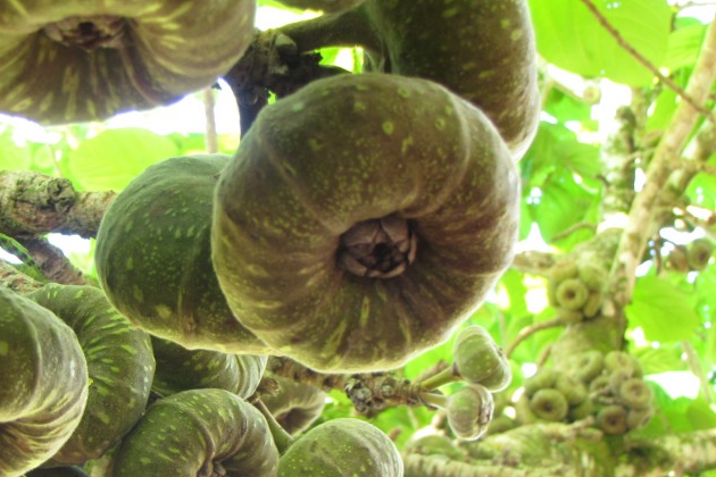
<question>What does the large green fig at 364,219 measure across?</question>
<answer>6.2 cm.</answer>
